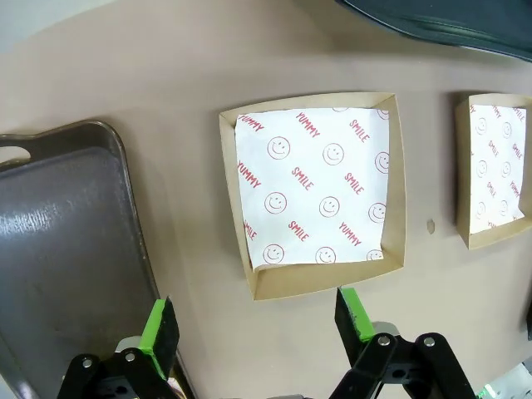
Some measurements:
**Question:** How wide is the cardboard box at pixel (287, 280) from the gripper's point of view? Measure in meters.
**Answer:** about 0.138 m

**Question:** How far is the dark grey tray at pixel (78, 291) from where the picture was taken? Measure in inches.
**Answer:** about 9.6 in

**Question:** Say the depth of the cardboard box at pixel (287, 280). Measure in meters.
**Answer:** about 0.242 m

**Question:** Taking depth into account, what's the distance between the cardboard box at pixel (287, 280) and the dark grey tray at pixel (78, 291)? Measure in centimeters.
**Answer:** about 19.6 cm

